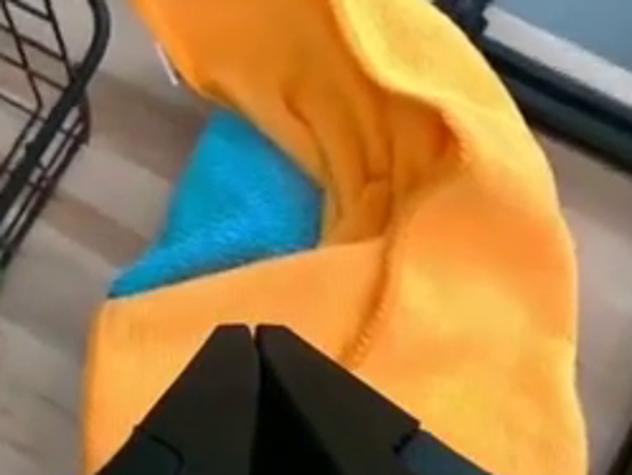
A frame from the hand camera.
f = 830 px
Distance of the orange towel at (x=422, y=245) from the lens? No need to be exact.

About 31 cm

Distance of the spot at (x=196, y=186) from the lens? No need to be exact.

About 34 cm

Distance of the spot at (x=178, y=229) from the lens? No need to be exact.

About 34 cm

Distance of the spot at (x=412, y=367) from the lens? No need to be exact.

About 31 cm

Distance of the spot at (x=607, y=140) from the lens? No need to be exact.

About 37 cm

